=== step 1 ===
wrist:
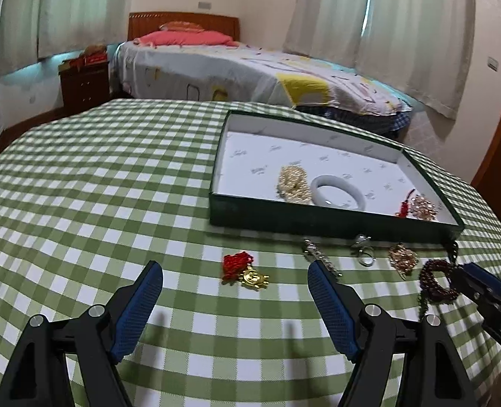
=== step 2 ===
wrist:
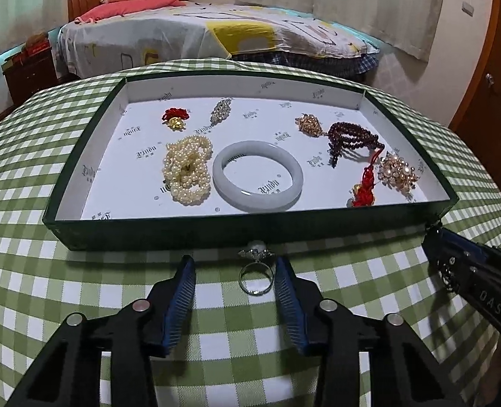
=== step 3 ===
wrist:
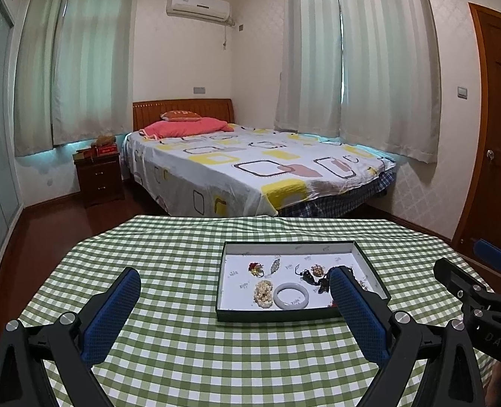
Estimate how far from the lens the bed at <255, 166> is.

Around 1028 millimetres.

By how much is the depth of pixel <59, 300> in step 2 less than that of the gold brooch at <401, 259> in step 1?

93 millimetres.

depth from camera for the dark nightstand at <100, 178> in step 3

Around 1846 millimetres.

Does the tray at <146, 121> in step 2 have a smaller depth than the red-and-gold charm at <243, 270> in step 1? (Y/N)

N.

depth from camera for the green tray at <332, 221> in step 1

Around 190 millimetres.

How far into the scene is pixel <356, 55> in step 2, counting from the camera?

Around 981 millimetres.

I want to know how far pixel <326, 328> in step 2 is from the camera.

Around 69 millimetres.

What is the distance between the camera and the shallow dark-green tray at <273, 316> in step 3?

Around 350 millimetres.

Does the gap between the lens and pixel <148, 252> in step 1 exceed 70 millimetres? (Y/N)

Y.

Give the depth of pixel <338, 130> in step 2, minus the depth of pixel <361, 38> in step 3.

-1164 millimetres.

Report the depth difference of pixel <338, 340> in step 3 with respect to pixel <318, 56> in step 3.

Around -1436 millimetres.

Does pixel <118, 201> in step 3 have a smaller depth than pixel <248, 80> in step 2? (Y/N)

N.

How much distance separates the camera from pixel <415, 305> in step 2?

Around 124 millimetres.

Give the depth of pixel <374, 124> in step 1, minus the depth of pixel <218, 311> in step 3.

690 millimetres.

